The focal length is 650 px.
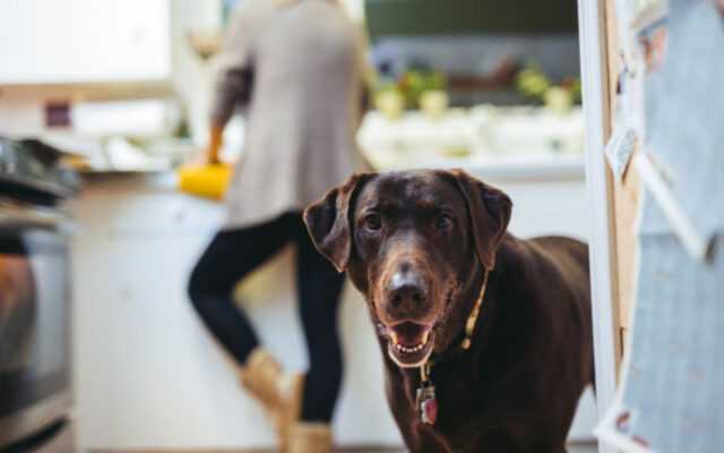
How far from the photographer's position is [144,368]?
216 cm

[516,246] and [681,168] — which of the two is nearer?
[681,168]

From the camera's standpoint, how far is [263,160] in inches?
72.8

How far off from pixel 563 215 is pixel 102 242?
1541 millimetres

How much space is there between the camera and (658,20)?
62cm

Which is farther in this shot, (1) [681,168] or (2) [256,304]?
(2) [256,304]

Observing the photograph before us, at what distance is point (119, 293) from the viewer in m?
2.19

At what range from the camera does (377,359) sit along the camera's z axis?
208 cm

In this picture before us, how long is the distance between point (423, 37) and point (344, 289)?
1.79m

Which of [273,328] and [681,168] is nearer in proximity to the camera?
[681,168]

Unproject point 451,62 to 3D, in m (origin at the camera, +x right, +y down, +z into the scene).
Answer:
(0.47, -0.86, 3.38)

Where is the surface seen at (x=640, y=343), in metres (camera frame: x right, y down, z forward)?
(0.27, 0.12, 0.64)

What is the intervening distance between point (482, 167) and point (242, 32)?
0.84 m

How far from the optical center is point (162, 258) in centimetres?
218

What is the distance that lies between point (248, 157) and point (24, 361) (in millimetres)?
790

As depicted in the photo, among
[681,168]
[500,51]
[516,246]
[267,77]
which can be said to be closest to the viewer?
[681,168]

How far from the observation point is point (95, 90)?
94.0 inches

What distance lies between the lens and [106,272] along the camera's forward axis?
219cm

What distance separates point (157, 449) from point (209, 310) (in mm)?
531

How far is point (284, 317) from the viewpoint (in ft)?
6.98

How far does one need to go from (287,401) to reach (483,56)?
218cm

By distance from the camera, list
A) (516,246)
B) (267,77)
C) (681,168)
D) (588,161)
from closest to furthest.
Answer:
1. (681,168)
2. (588,161)
3. (516,246)
4. (267,77)

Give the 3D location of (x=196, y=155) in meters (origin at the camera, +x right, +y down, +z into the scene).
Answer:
(-0.64, -0.27, 2.51)
